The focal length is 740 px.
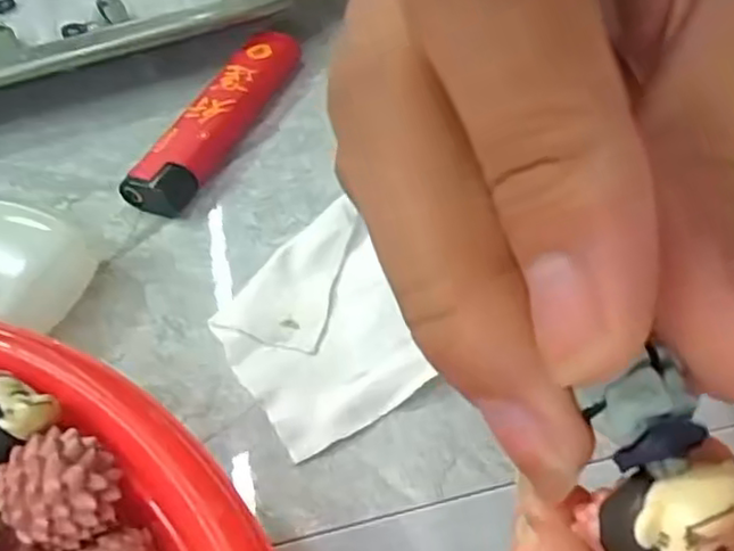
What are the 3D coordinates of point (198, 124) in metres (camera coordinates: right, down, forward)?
(-0.050, -0.044, 0.217)

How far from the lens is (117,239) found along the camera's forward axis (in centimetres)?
20.4

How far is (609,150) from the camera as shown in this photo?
2.67 inches

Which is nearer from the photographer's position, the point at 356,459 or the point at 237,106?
the point at 356,459

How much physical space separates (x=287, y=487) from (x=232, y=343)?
0.127ft

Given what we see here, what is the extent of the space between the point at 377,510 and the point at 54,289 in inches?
3.84

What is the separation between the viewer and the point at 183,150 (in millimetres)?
209

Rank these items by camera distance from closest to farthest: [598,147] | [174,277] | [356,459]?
1. [598,147]
2. [356,459]
3. [174,277]

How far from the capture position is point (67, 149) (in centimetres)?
23.1

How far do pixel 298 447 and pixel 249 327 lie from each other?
33mm

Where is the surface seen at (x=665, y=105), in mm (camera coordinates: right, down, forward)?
(35, -20, 87)

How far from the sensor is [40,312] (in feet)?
0.596

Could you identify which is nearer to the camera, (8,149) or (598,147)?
(598,147)

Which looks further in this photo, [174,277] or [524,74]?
[174,277]

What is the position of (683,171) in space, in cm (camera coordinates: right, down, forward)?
(3.3, -1.1, 7.7)

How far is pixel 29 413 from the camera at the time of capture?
0.130 meters

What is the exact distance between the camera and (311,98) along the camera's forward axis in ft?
0.782

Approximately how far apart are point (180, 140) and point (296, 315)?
7.0 cm

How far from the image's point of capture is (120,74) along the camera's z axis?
0.248m

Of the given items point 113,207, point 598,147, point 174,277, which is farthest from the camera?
point 113,207

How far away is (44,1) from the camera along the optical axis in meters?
0.287
